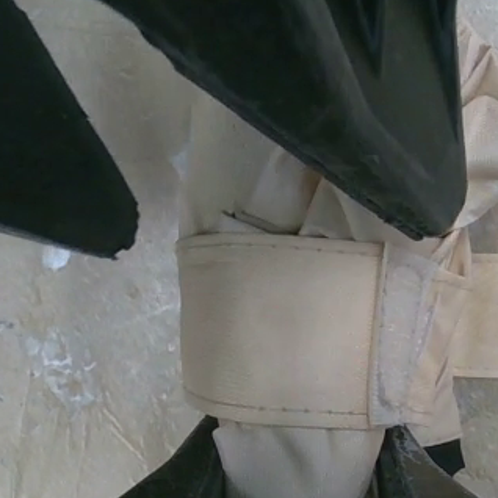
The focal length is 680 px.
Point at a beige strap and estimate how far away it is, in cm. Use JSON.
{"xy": [329, 323], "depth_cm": 10.5}
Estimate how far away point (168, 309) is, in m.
0.17
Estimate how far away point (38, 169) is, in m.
0.12
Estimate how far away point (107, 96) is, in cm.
16.8
